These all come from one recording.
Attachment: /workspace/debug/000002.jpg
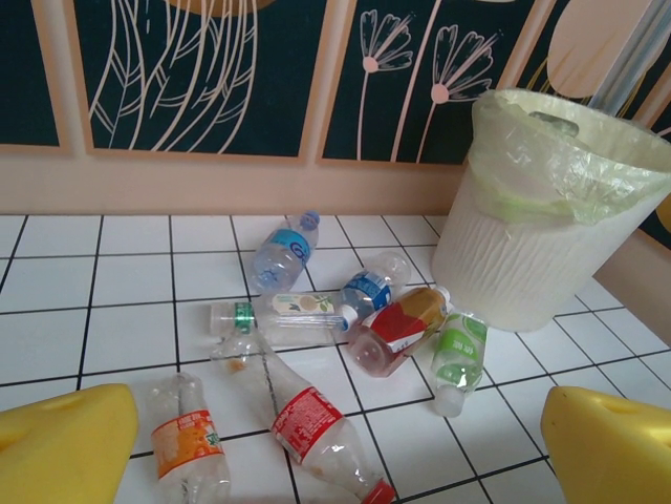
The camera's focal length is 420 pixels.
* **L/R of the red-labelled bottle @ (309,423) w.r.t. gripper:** left
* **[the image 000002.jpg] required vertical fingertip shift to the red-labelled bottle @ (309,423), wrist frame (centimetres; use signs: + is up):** -24.8
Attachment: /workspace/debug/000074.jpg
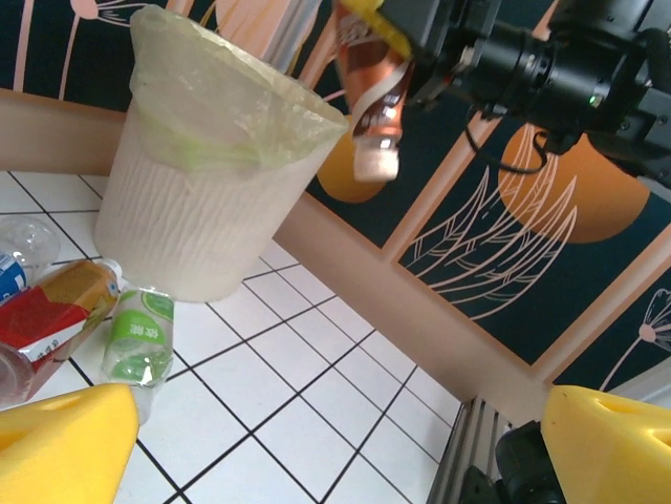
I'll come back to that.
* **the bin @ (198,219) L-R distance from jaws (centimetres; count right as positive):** -15.5
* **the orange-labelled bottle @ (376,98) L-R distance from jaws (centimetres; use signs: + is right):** +2.7
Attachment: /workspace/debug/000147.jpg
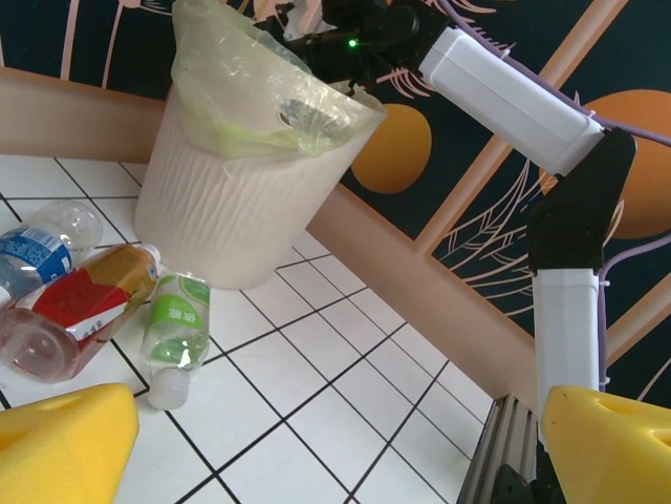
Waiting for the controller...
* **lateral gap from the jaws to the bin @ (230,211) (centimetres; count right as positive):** -12.0
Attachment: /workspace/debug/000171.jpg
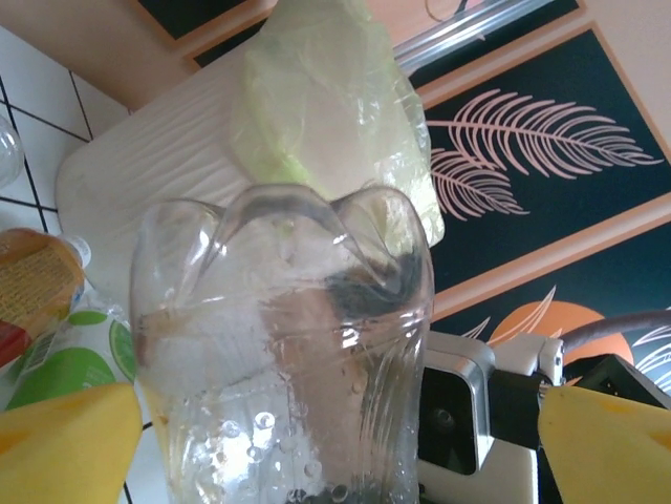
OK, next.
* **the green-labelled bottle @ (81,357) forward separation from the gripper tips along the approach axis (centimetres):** 12.8
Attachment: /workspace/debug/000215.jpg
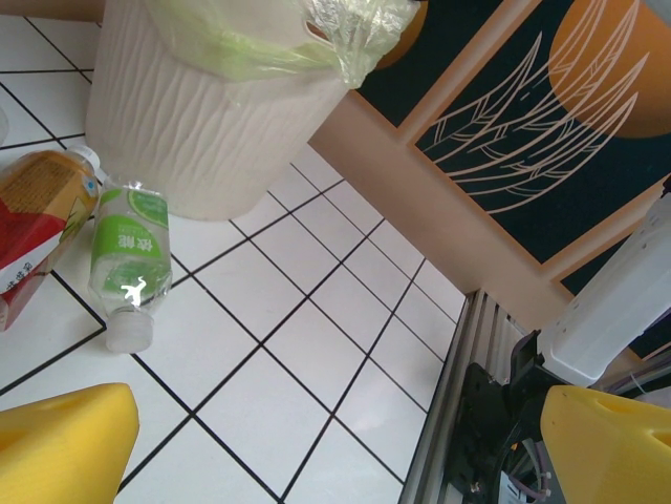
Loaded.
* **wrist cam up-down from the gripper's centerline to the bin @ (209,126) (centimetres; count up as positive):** +0.8
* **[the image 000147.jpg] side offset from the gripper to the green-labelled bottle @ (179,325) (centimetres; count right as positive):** -15.1
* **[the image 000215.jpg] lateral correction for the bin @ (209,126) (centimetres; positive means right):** -11.8
